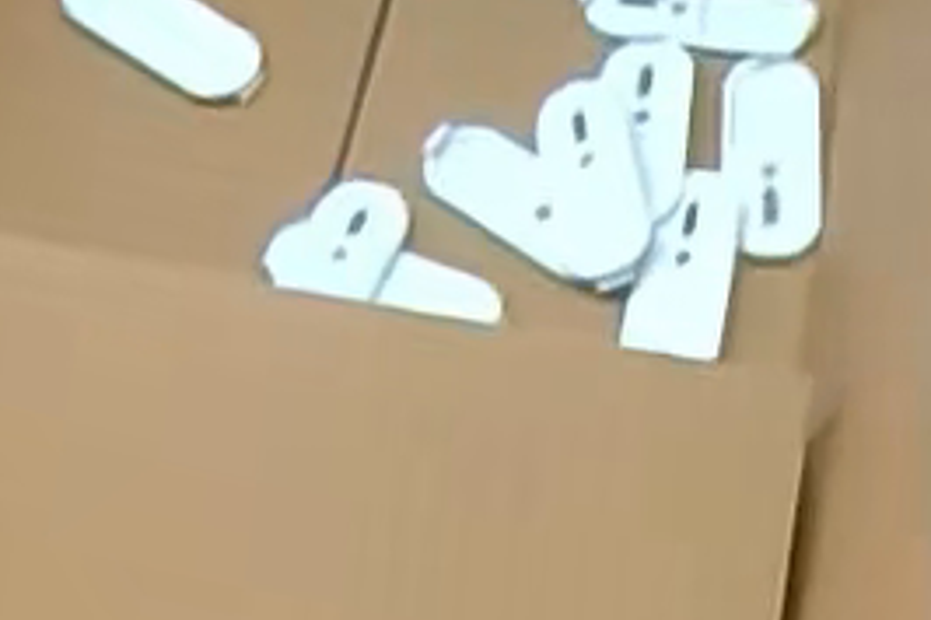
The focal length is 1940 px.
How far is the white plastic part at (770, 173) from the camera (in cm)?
39.0
